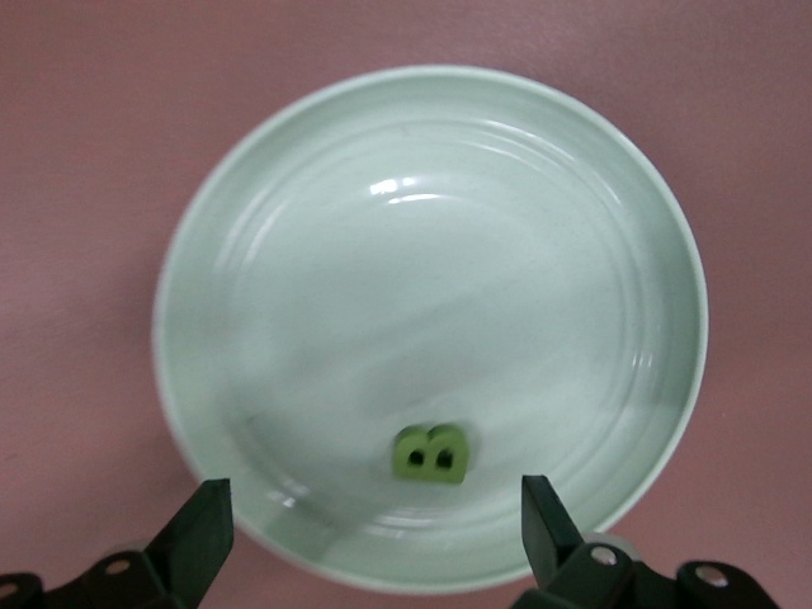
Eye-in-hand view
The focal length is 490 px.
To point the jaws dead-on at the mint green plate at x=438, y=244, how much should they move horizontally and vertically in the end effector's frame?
Go 2.2 centimeters to the right and 8.0 centimeters up.
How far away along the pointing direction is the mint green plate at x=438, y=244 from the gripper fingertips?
3.4 centimeters forward.
